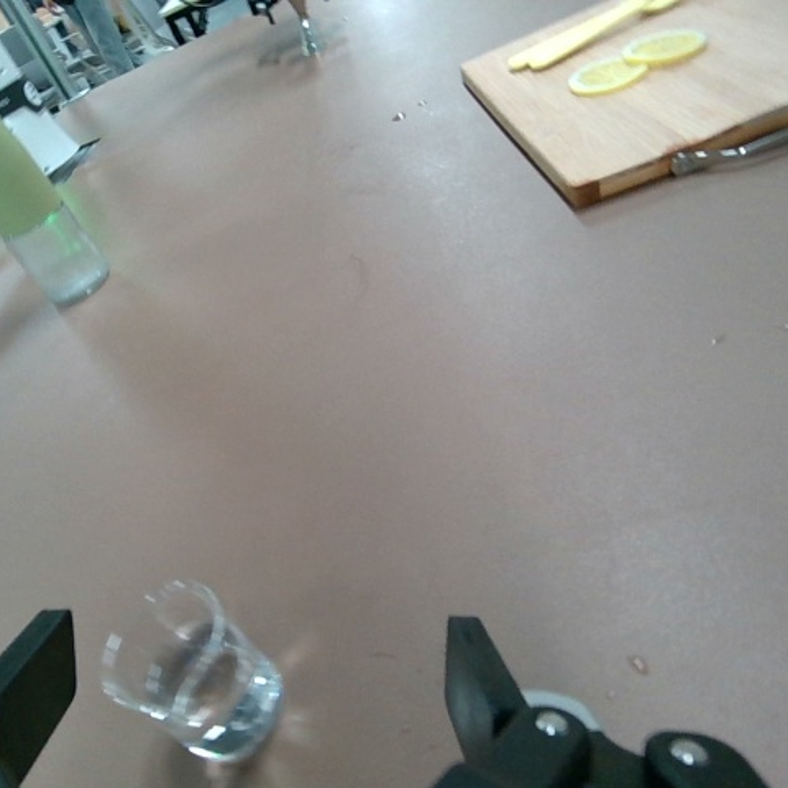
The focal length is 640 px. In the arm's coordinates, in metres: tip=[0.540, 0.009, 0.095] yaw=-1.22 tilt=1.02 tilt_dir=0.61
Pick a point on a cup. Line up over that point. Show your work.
Cup: pixel (192, 657)
Spot straight below the gripper: (387, 756)
Error right in the image ≈ -0.073 m
Error up in the image ≈ 0.043 m
Image right, in the arm's axes = (cos(yaw), sin(yaw)) = (cos(-1.22), sin(-1.22)) = (0.344, -0.939)
Image up, in the arm's axes = (-sin(yaw), cos(yaw)) = (0.939, 0.344)
Move = error right × image right + error up × image up = -0.073 × (0.344, -0.939) + 0.043 × (0.939, 0.344) = (0.015, 0.083) m
New position = tip + move = (0.540, 0.009) + (0.015, 0.083) = (0.555, 0.092) m
Length of the move = √(0.015² + 0.083²) = 0.084 m
Lined up already (within 0.02 m)? 0.084 ≥ 0.02, so no
